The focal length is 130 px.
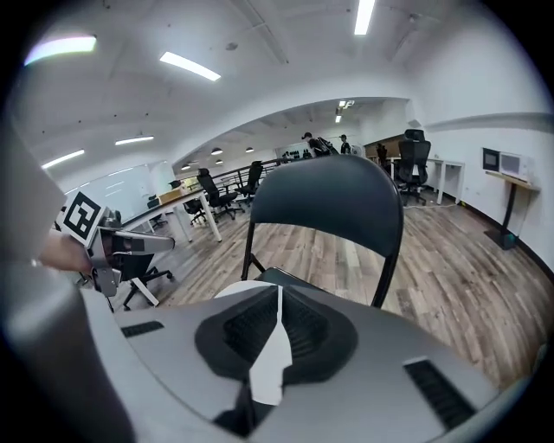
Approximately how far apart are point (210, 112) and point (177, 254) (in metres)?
2.949

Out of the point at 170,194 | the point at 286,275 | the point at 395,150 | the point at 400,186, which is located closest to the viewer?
the point at 286,275

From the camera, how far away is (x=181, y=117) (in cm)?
226.4

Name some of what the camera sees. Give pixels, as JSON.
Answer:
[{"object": "backrest", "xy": [333, 200]}, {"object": "cushion", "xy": [270, 364]}]

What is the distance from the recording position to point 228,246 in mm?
1359

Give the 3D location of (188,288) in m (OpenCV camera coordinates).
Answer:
(-0.783, 0.547, 0.882)

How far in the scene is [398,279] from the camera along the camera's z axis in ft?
2.026

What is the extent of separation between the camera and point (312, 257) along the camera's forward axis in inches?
39.24

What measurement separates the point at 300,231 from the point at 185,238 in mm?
1786

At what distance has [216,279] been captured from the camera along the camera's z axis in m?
0.949

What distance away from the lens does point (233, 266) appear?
3.443ft

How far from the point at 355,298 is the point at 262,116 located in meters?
2.901

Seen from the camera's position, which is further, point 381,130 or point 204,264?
point 381,130

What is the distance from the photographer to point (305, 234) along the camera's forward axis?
1304 millimetres

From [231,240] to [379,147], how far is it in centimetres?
349.3

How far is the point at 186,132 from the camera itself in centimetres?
248.2

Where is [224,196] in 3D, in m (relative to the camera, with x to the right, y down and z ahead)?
(-0.951, -0.433, 2.030)

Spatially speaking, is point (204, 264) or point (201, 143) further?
point (201, 143)
